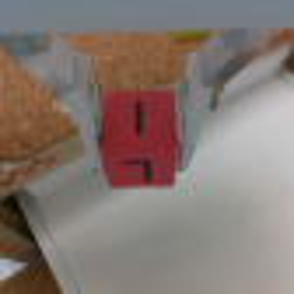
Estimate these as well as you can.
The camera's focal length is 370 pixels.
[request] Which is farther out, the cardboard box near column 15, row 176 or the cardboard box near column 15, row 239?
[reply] cardboard box near column 15, row 239
